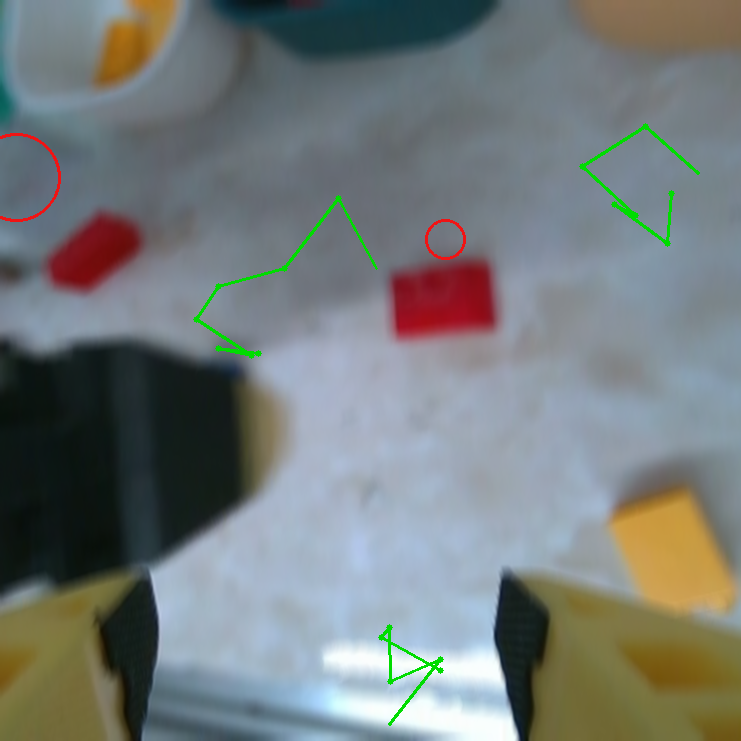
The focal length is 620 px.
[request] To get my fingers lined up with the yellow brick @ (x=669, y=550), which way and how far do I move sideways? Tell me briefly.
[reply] Approximately 12.7 cm right.
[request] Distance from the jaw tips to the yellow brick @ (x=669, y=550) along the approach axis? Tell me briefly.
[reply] 10.5 cm forward.
